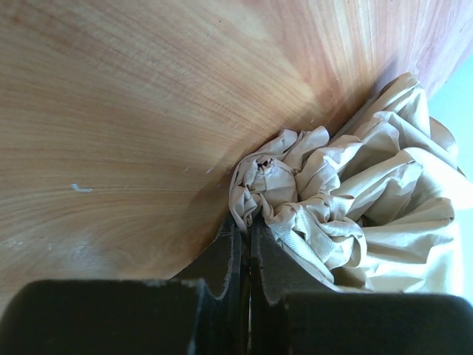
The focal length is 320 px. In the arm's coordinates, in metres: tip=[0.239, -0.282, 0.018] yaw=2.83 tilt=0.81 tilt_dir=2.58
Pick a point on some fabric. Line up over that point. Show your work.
Fabric: pixel (357, 195)
Going straight down, the gripper lands at: (224, 198)
Gap right in the image: about 0.050 m
Gap up in the image: about -0.006 m
Image right, in the arm's axes = (cos(yaw), sin(yaw)) = (cos(2.83), sin(2.83)) = (-0.952, 0.307)
Image up, in the arm's axes = (-sin(yaw), cos(yaw)) = (-0.307, -0.952)
Move = gap right * image right + gap up * image up = 0.050 * (-0.952, 0.307) + (-0.006) * (-0.307, -0.952) = (-0.046, 0.021) m
Goal = tip + move = (0.239, -0.282) + (-0.046, 0.021) = (0.193, -0.261) m
Length of the move = sqrt((-0.046)^2 + 0.021^2) = 0.051 m
Lined up before the move (within 0.02 m)? 0.051 >= 0.02, so no
